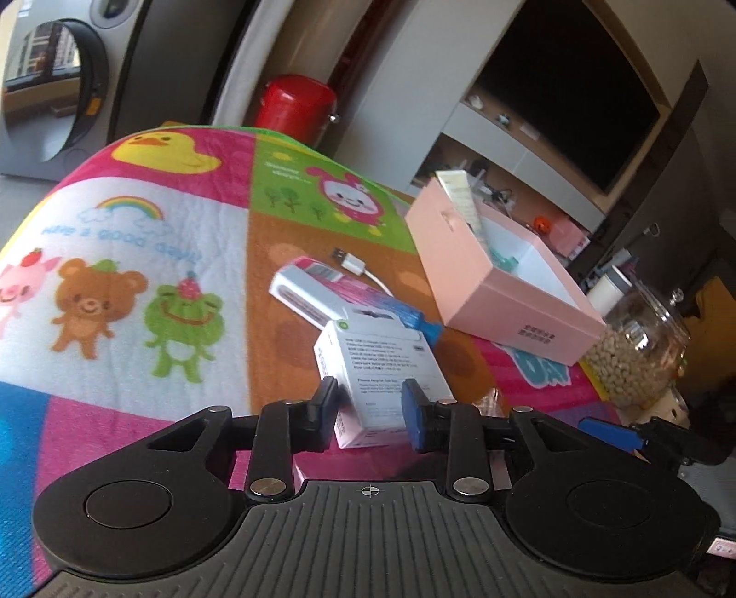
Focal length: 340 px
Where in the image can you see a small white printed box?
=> (387,368)
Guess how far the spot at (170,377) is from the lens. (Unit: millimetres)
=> 140 mm
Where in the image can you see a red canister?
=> (295,104)
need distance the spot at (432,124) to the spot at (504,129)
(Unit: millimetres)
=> 475 mm
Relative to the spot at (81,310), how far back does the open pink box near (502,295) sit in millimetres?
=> 140 mm
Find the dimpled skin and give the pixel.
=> dimpled skin not found
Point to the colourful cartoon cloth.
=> (138,258)
